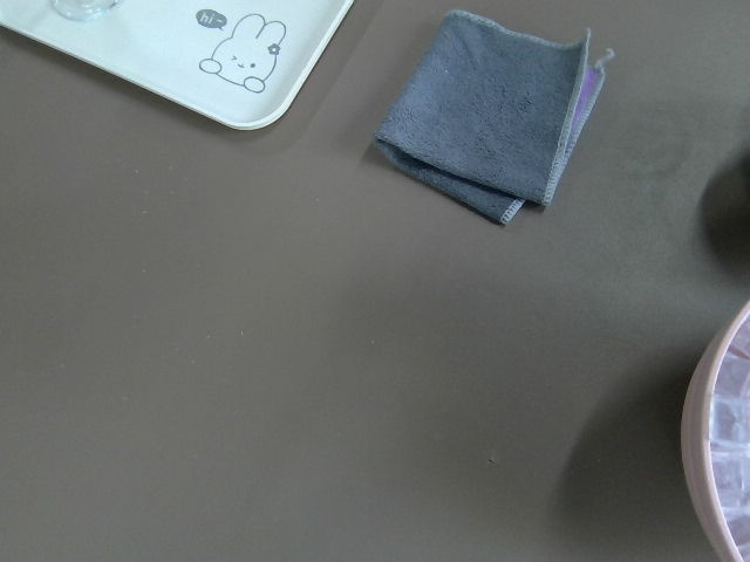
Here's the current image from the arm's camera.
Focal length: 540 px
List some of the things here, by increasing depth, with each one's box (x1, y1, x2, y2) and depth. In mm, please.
- pink round container: [681, 302, 750, 562]; 232 mm
- gray microfiber cloth: [375, 11, 614, 224]; 375 mm
- white bunny tray: [0, 0, 354, 129]; 421 mm

